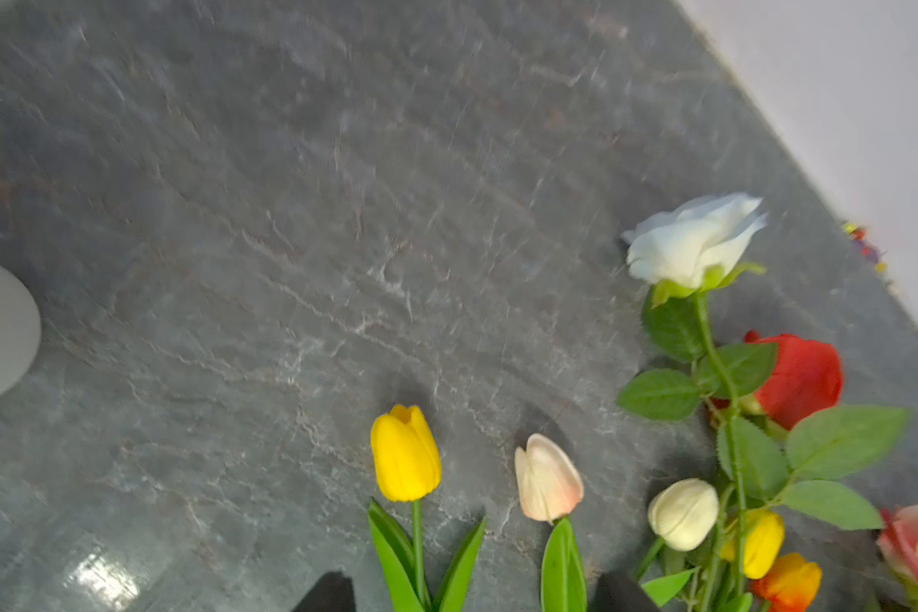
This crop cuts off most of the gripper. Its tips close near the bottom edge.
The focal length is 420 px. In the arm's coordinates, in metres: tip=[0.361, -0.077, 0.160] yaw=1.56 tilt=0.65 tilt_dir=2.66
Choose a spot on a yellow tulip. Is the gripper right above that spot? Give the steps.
Yellow tulip: pixel (403, 446)
Going straight down, the gripper lands at: (389, 488)
Gap right in the picture: about 0.007 m
Gap up in the picture: about 0.020 m
Picture right, in the arm's axes = (cos(yaw), sin(yaw)) = (cos(1.56), sin(1.56)) = (0.011, 1.000)
Picture up, in the arm's axes = (-sin(yaw), cos(yaw)) = (-1.000, 0.011)
Move = gap right * picture right + gap up * picture up = 0.007 * (0.011, 1.000) + 0.020 * (-1.000, 0.011) = (-0.020, 0.007) m
New position = tip + move = (0.361, -0.077) + (-0.020, 0.007) = (0.341, -0.070) m
Distance to move = sqrt((-0.020)^2 + 0.007^2) = 0.021 m
Lined up (within 0.02 m)? 0.021 >= 0.02, so no
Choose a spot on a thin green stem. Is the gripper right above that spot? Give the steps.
Thin green stem: pixel (420, 572)
Going straight down, the gripper lands at: (389, 488)
Gap right in the picture: about 0.019 m
Gap up in the picture: about -0.045 m
Picture right, in the arm's axes = (cos(yaw), sin(yaw)) = (cos(1.56), sin(1.56)) = (0.011, 1.000)
Picture up, in the arm's axes = (-sin(yaw), cos(yaw)) = (-1.000, 0.011)
Move = gap right * picture right + gap up * picture up = 0.019 * (0.011, 1.000) + (-0.045) * (-1.000, 0.011) = (0.045, 0.019) m
New position = tip + move = (0.361, -0.077) + (0.045, 0.019) = (0.406, -0.058) m
Distance to move = sqrt(0.045^2 + 0.019^2) = 0.049 m
Lined up (within 0.02 m)? 0.049 >= 0.02, so no
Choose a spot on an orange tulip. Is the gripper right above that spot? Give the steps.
Orange tulip: pixel (791, 583)
Going straight down, the gripper lands at: (389, 488)
Gap right in the picture: about 0.275 m
Gap up in the picture: about -0.076 m
Picture right, in the arm's axes = (cos(yaw), sin(yaw)) = (cos(1.56), sin(1.56)) = (0.011, 1.000)
Picture up, in the arm's axes = (-sin(yaw), cos(yaw)) = (-1.000, 0.011)
Move = gap right * picture right + gap up * picture up = 0.275 * (0.011, 1.000) + (-0.076) * (-1.000, 0.011) = (0.079, 0.274) m
New position = tip + move = (0.361, -0.077) + (0.079, 0.274) = (0.440, 0.197) m
Distance to move = sqrt(0.079^2 + 0.274^2) = 0.285 m
Lined up (within 0.02 m)? 0.285 >= 0.02, so no
